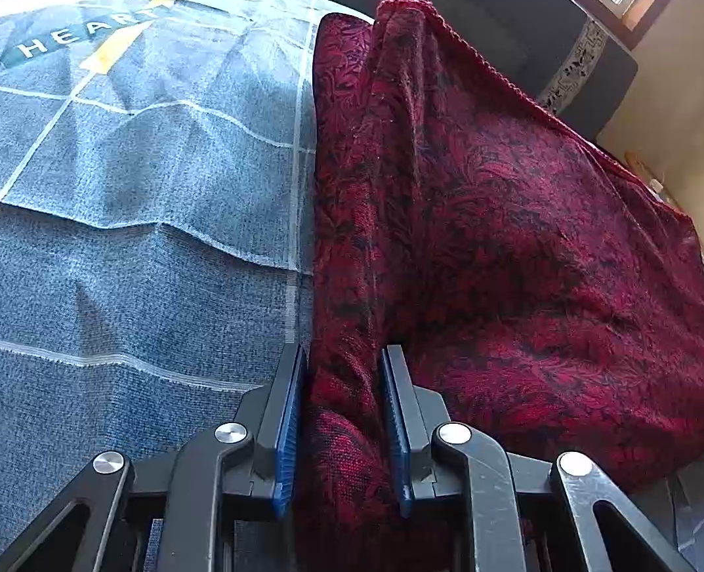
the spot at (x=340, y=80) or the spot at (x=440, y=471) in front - the spot at (x=440, y=471)
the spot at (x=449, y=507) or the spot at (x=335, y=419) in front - the spot at (x=449, y=507)
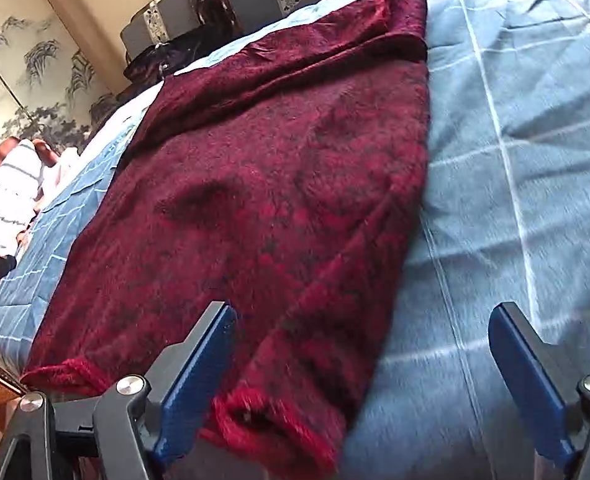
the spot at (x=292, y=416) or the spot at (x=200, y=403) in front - the spot at (x=200, y=403)
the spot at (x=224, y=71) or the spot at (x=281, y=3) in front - the spot at (x=224, y=71)
